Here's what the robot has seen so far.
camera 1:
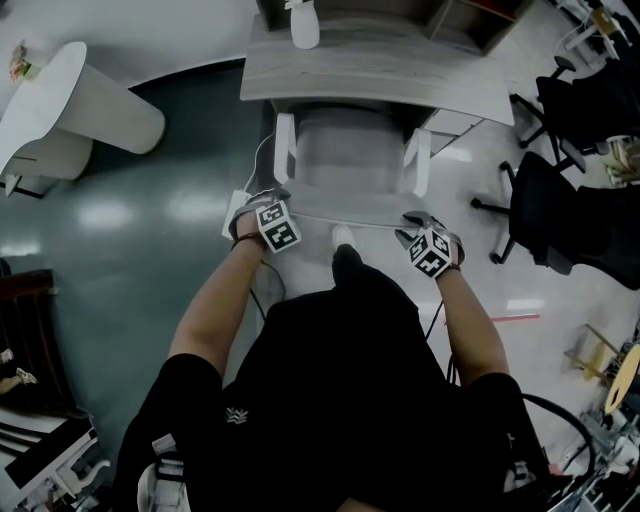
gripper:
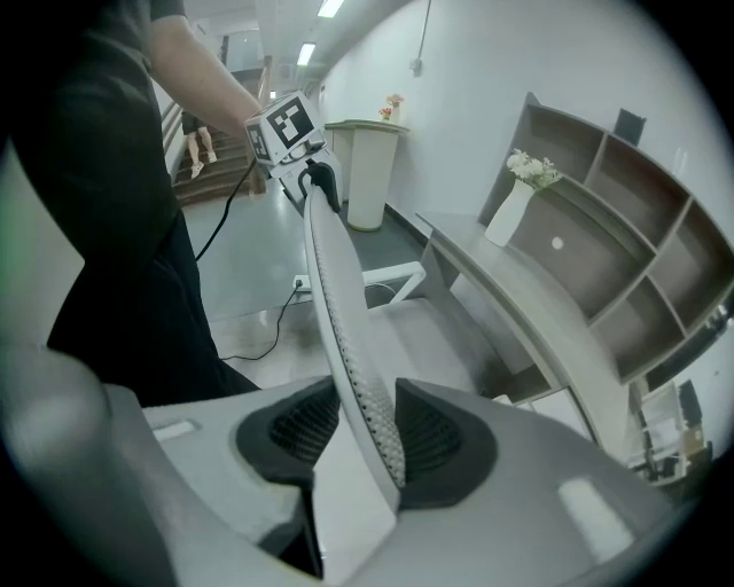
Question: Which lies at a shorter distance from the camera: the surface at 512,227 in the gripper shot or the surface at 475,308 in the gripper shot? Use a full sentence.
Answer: Of the surface at 512,227 in the gripper shot and the surface at 475,308 in the gripper shot, the one in front from the camera's view is the surface at 512,227 in the gripper shot.

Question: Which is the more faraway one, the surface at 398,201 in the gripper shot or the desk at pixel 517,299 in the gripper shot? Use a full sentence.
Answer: Looking at the surface at 398,201 in the gripper shot and the desk at pixel 517,299 in the gripper shot, the one further back is the surface at 398,201 in the gripper shot.

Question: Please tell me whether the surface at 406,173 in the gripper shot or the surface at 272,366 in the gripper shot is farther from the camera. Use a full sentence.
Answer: Between the surface at 272,366 in the gripper shot and the surface at 406,173 in the gripper shot, the one that lies farther from the camera is the surface at 406,173 in the gripper shot.

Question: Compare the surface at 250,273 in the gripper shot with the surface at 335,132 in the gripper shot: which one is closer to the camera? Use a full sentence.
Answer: The surface at 250,273 in the gripper shot and the surface at 335,132 in the gripper shot differ in depth, and the closer of them is the surface at 250,273 in the gripper shot.

